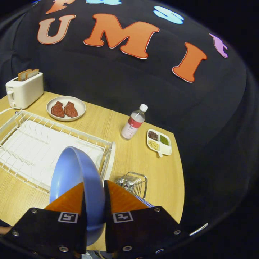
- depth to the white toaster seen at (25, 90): 32.6cm
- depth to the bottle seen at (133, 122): 44.4cm
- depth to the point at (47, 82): 58.6cm
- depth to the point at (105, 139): 47.1cm
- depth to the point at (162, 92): 63.3cm
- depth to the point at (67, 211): 6.3cm
